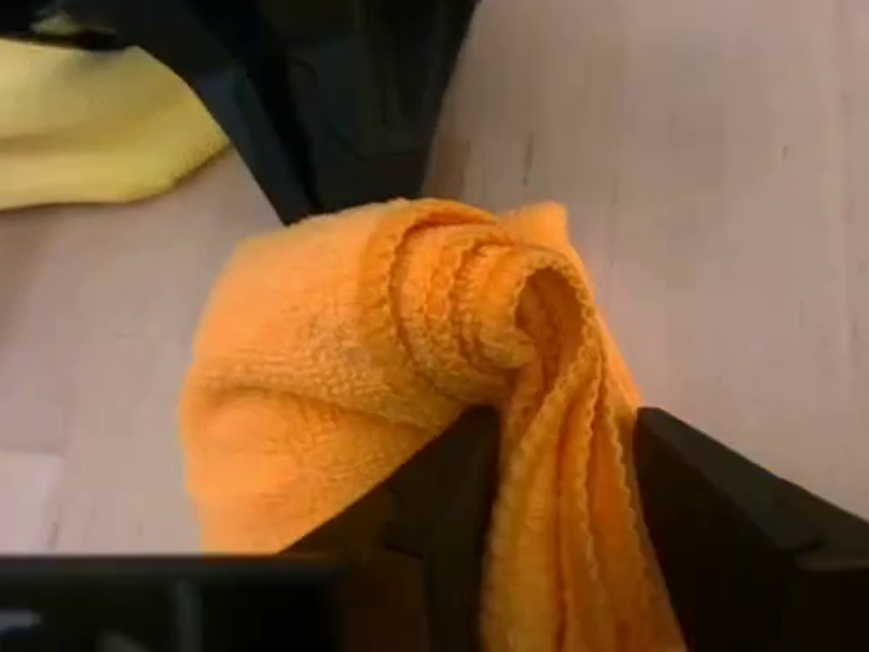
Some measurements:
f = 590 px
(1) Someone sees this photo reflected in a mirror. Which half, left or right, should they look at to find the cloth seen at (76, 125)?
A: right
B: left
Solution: A: right
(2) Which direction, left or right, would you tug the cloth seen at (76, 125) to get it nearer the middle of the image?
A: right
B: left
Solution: A: right
